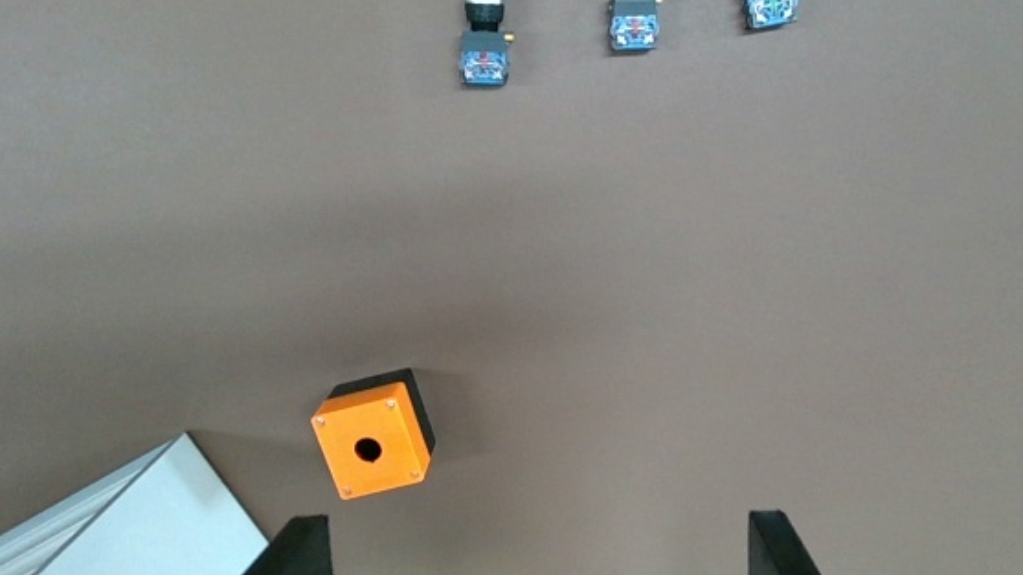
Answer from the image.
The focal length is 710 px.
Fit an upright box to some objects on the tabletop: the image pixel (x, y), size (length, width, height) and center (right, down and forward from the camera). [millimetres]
1. orange box: [373, 434]; [83, 81, 65]; [-109, 117, 619] mm

